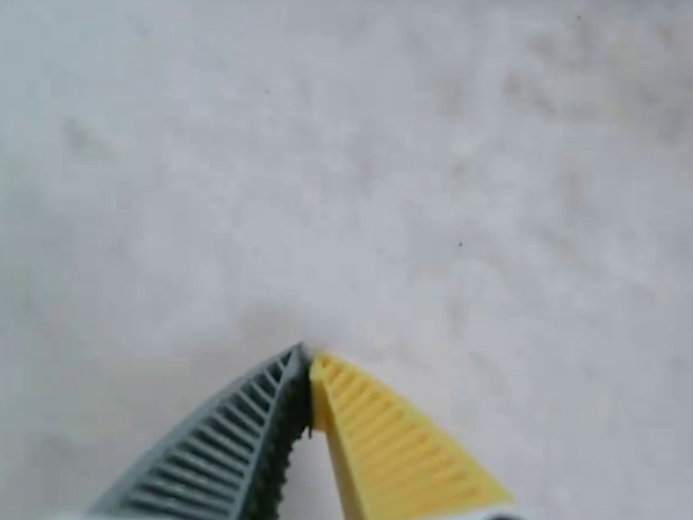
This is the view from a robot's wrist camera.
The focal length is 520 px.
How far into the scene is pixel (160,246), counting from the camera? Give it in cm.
15.4cm
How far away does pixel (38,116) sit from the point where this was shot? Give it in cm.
16.8cm
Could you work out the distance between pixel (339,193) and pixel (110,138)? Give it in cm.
7.5cm
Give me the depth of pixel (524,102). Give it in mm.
149mm
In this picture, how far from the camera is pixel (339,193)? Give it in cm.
15.0cm
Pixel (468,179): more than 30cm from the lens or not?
no
